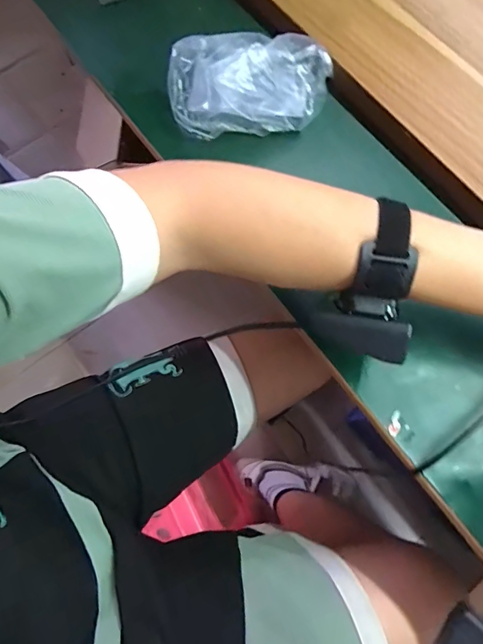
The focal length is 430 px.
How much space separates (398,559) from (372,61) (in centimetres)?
52.8

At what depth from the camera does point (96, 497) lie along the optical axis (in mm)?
454

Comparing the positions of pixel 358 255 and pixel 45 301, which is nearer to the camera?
pixel 45 301

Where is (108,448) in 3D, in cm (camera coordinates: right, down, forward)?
(-14.1, 13.4, 46.1)

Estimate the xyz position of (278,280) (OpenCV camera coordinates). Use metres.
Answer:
(0.025, -0.028, 0.294)

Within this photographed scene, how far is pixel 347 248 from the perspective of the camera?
0.27 m

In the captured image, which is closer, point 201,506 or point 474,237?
point 474,237

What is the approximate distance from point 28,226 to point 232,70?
242 mm

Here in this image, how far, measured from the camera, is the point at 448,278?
0.27 metres

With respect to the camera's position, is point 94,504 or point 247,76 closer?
point 247,76

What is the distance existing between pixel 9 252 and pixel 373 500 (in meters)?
0.99

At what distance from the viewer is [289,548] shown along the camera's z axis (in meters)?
0.52

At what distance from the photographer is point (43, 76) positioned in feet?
4.26

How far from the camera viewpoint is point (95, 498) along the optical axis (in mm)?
454

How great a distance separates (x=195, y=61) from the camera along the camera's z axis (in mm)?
377

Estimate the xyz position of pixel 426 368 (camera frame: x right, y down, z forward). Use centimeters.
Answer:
(15.3, 3.8, 36.0)

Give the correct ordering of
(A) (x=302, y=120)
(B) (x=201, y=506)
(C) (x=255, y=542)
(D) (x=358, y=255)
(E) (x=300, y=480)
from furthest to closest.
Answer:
(E) (x=300, y=480) → (B) (x=201, y=506) → (C) (x=255, y=542) → (A) (x=302, y=120) → (D) (x=358, y=255)

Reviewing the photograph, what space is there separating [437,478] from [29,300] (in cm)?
31.1

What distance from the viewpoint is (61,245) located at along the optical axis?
0.22 metres

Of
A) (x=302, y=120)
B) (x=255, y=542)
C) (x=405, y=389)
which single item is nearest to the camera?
(x=405, y=389)

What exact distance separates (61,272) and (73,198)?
0.04m

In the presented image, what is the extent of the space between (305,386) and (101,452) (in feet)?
0.77

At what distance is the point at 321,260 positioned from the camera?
0.28 meters
